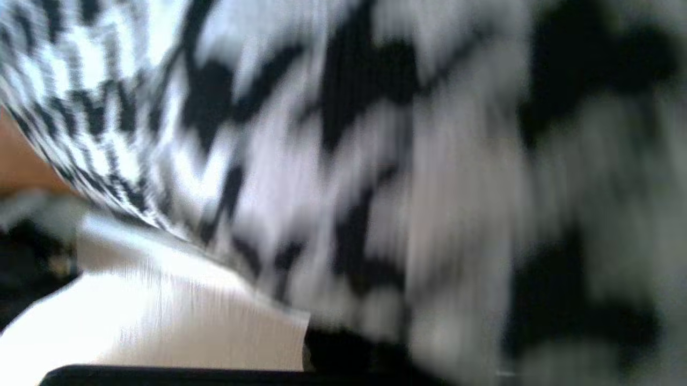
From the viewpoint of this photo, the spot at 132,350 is 480 millimeters away.
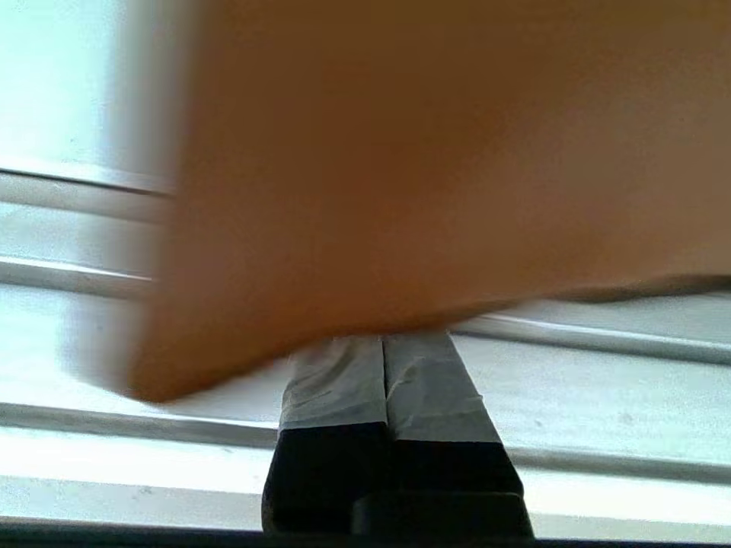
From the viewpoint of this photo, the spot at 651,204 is 157 millimeters away.
